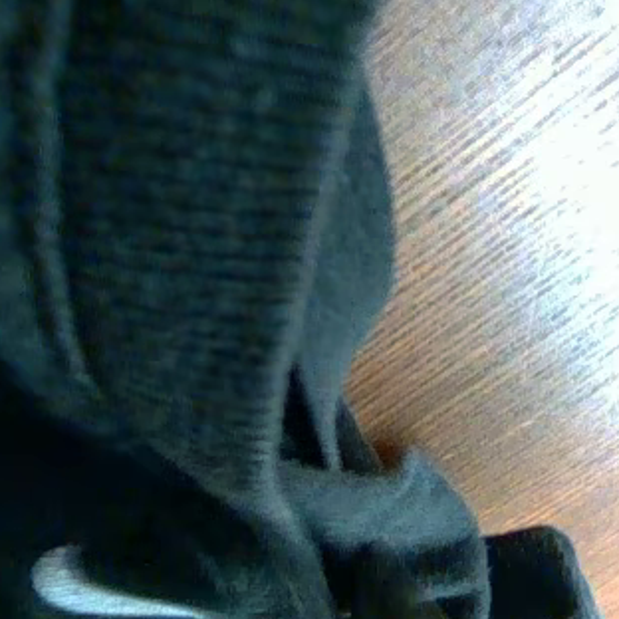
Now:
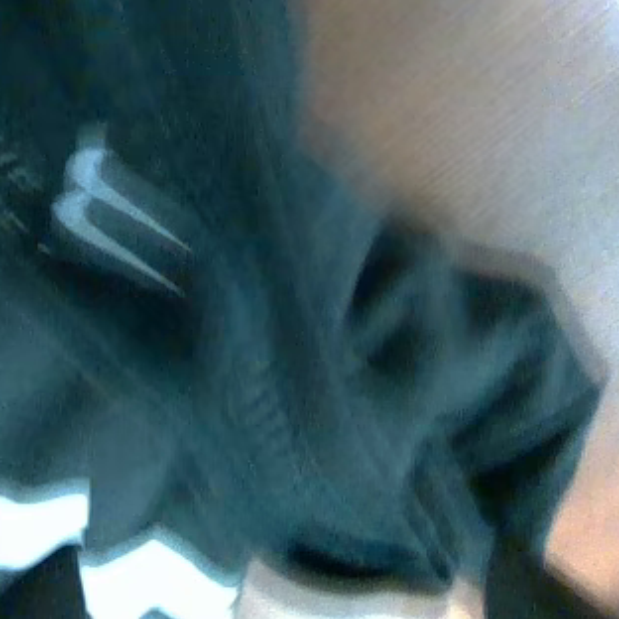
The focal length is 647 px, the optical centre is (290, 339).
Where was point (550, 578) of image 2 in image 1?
on the gripper
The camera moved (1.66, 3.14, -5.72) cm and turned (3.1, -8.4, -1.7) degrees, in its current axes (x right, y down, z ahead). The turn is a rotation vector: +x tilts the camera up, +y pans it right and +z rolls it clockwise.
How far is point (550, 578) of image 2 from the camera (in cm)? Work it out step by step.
Match in image 1: it moves with the camera, so can't triangulate
Depth by eye ≈ 7.6 cm
